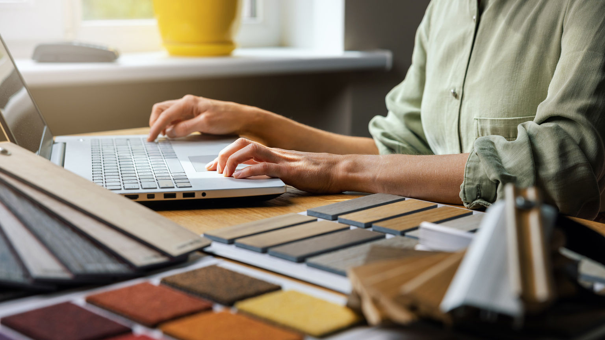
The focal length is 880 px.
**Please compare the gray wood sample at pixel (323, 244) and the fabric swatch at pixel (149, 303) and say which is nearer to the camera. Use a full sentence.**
The nearer to the camera, of the gray wood sample at pixel (323, 244) and the fabric swatch at pixel (149, 303), is the fabric swatch.

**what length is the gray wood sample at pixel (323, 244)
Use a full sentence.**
At full length, the gray wood sample at pixel (323, 244) measures close to 0.105 meters.

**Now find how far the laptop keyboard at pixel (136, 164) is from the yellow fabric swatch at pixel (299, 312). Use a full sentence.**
The straight-line distance between the yellow fabric swatch at pixel (299, 312) and the laptop keyboard at pixel (136, 164) is 0.521 meters.

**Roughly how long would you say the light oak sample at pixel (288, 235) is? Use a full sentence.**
The true length of the light oak sample at pixel (288, 235), not its pixel size, is 0.109 meters.

